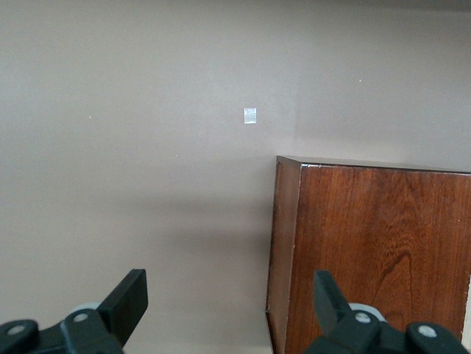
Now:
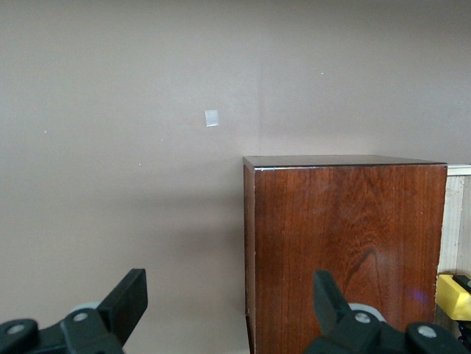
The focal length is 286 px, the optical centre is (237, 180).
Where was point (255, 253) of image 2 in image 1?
[294, 246]
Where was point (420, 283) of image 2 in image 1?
[452, 290]
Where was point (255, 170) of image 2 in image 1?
[302, 166]
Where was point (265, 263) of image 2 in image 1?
[303, 257]
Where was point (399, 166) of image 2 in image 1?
[441, 173]
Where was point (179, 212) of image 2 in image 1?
[210, 204]
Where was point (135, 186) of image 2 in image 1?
[169, 176]
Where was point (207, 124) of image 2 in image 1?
[245, 121]
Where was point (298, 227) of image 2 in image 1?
[338, 224]
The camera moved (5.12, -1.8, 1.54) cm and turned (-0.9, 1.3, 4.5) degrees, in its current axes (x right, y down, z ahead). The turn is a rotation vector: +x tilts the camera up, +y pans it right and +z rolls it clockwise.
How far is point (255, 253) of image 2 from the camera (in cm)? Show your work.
Same point in image 1: (294, 246)
Lens distortion: small
Without the rotation = (294, 246) rotated by (0.9, -1.3, -4.5) degrees = (292, 237)
Shift in x = 292 - 255 = 37 px
Pixels from centre = 292 - 237 = 55 px
Depth = (focal length · move right - pixels from centre · move ahead) / shift = (286 · 5.12 - 55 · 1.54) / 37 = (1464.32 - 84.7) / 37 = 1379.62 / 37 = 37.3 cm
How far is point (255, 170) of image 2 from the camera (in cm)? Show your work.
Same point in image 1: (302, 166)
Lens distortion: small
Without the rotation = (302, 166) rotated by (0.9, -1.3, -4.5) degrees = (294, 157)
Shift in x = 294 - 255 = 39 px
Pixels from centre = 294 - 237 = 57 px
Depth = (focal length · move right - pixels from centre · move ahead) / shift = (286 · 5.12 - 57 · 1.54) / 39 = (1464.32 - 87.78) / 39 = 1376.54 / 39 = 35.3 cm
